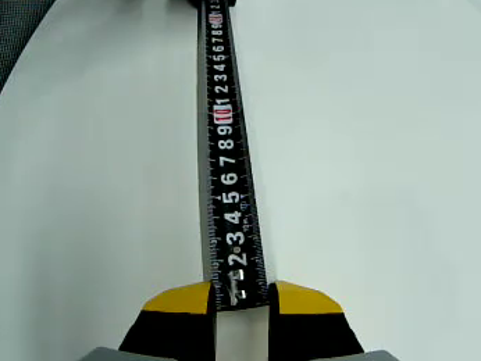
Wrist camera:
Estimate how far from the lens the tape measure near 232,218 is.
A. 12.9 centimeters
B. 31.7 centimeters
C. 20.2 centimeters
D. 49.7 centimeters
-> A.
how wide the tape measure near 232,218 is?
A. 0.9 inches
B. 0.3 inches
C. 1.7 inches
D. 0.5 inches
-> A.
